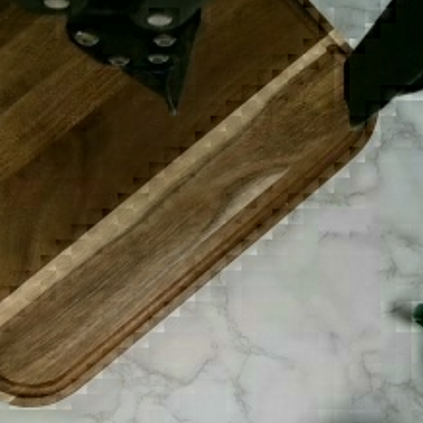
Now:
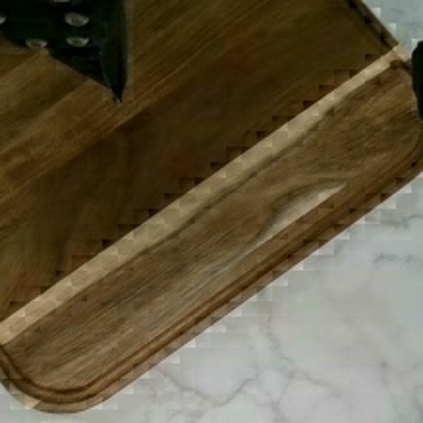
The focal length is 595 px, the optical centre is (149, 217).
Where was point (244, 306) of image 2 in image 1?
[202, 290]
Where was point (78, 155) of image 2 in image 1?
[34, 158]
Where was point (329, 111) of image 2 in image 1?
[271, 98]
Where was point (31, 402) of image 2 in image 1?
[7, 399]
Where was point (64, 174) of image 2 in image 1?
[22, 178]
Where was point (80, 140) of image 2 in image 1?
[35, 143]
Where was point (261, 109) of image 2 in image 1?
[207, 102]
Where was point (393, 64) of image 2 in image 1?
[329, 49]
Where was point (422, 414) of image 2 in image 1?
[369, 378]
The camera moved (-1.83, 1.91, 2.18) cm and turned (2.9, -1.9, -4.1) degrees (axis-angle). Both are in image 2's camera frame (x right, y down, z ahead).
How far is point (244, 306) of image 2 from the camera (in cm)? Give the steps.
Match in image 1: (202, 290)
Lens distortion: small
Corrected for the turn = (202, 290) rotated by (-2.9, 1.9, 4.1) degrees = (216, 325)
Disparity in x = 216 − 244 = -28 px
Pixels from centre = 216 − 149 = 67 px
Depth = (focal length × move right − pixels from centre × move ahead) / disparity = (595 × (-1.83) − 67 × 2.18) / (-28) = (-1088.85 − 146.06) / (-28) = -1234.91 / (-28) = 44.1 cm
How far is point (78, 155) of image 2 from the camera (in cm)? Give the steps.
Match in image 1: (34, 158)
Lens distortion: small
Corrected for the turn = (34, 158) rotated by (-2.9, 1.9, 4.1) degrees = (58, 181)
Disparity in y = 181 − 155 = 26 px
Pixels from centre = 181 − 217 = -36 px
Depth = (focal length × move down − pixels from centre × move ahead) / disparity = (595 × 1.91 − (-36) × 2.18) / 26 = (1136.45 − (-78.48)) / 26 = 1214.93 / 26 = 46.7 cm
